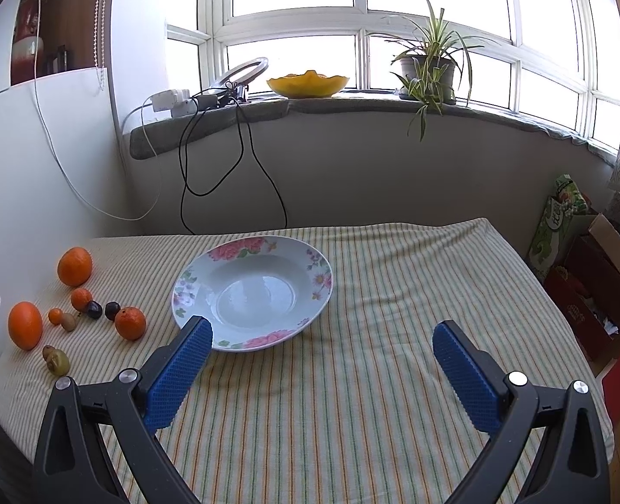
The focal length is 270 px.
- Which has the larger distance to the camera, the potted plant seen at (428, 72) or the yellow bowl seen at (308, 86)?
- the yellow bowl
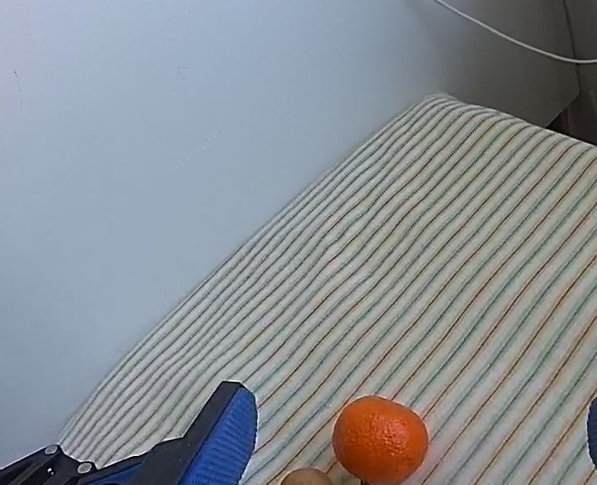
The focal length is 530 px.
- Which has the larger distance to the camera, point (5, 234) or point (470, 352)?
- point (5, 234)
